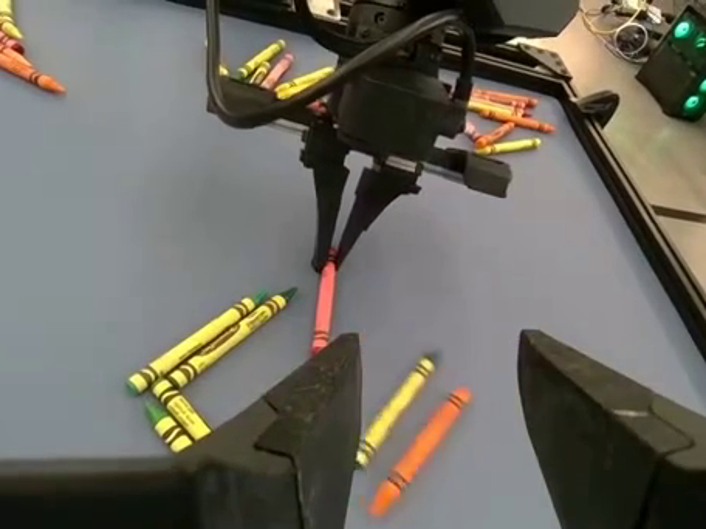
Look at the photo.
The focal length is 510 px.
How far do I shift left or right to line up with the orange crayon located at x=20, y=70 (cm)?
Something like 27.1 cm left.

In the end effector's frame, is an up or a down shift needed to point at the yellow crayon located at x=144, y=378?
Move the gripper down.

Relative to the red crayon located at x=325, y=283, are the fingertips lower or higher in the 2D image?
In the 2D image, the fingertips appear lower than the red crayon located at x=325, y=283.

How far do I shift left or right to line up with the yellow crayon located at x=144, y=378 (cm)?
Something like 13.0 cm left.

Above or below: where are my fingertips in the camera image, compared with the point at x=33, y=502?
In the camera image, the fingertips are above the point at x=33, y=502.

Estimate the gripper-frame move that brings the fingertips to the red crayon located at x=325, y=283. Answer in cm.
Shift 5.1 cm left, 6.0 cm down and 20.0 cm forward.

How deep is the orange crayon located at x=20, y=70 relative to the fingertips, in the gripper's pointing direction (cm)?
28.5 cm from the fingertips.

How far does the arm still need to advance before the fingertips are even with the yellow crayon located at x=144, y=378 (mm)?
116 mm along the approach axis.

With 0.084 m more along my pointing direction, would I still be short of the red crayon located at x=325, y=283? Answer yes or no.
yes

